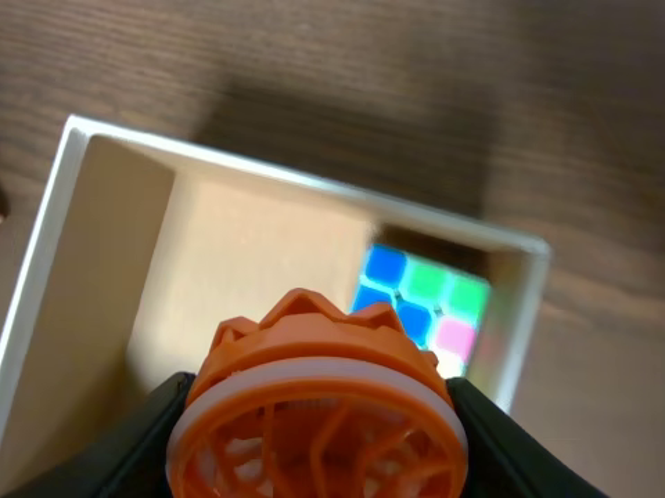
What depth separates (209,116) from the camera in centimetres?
26.7

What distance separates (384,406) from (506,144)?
222mm

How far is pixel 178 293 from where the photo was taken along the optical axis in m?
0.265

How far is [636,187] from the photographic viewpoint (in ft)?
0.826

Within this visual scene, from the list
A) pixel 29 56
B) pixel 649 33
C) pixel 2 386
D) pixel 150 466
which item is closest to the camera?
pixel 150 466

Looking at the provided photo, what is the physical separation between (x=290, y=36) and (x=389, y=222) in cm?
12.6

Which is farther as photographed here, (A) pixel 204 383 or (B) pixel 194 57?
(B) pixel 194 57

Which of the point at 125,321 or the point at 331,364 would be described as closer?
the point at 331,364

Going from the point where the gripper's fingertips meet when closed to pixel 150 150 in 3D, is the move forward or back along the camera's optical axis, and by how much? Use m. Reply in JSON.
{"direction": "forward", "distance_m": 0.090}

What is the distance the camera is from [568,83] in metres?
0.256

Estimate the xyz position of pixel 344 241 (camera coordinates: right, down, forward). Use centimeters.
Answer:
(0.7, -0.4, 26.0)

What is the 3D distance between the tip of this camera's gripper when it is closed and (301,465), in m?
0.020

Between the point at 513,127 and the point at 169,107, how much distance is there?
0.202 meters

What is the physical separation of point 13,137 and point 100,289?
139 millimetres

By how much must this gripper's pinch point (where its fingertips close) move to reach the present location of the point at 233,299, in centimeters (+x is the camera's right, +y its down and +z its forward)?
(-5.5, -0.5, 16.8)

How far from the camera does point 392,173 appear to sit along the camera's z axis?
0.260m

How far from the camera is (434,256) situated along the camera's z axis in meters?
0.257

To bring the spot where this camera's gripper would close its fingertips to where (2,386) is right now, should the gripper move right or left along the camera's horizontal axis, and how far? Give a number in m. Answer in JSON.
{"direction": "left", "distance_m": 0.125}

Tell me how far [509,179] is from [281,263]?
13.8cm

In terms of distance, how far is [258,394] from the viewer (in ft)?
0.225

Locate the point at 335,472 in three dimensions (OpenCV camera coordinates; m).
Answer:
(0.001, 0.038, 0.076)

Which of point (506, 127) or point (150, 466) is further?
point (506, 127)

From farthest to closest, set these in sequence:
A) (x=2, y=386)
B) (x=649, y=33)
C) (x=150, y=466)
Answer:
(x=649, y=33)
(x=2, y=386)
(x=150, y=466)

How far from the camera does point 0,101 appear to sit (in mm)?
275

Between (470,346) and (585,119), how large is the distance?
15.2cm

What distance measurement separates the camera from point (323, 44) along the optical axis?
0.264m

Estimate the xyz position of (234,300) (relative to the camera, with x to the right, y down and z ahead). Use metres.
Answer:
(-0.057, 0.031, 0.263)
